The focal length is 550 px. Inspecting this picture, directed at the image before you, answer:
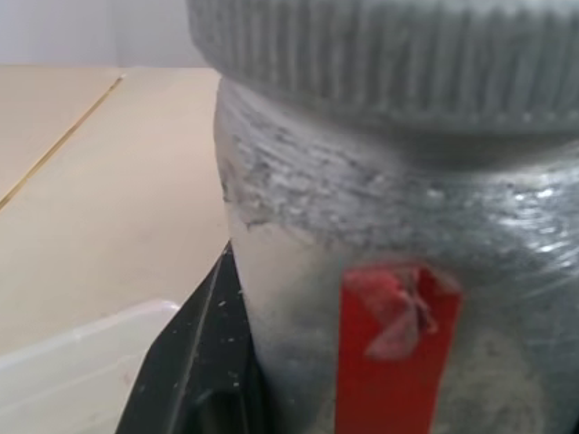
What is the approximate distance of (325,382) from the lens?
0.06 meters

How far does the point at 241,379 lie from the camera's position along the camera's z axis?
2.41 inches

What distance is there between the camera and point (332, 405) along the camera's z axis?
5.9 cm

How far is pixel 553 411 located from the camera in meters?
0.06

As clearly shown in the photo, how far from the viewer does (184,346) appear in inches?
2.60

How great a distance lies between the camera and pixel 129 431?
0.193 feet

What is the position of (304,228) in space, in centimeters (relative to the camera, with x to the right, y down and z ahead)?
(0.2, 0.1, 5.7)

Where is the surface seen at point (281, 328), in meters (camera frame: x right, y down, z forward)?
(-0.001, 0.012, 0.059)

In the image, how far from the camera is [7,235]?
37.8 cm

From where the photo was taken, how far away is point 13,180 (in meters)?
0.44

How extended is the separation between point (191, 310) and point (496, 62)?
4.7 centimetres

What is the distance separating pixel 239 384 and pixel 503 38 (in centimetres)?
4.4

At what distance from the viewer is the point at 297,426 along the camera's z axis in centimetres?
6.4

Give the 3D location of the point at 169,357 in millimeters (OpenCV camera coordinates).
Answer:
(-14, 16, 65)
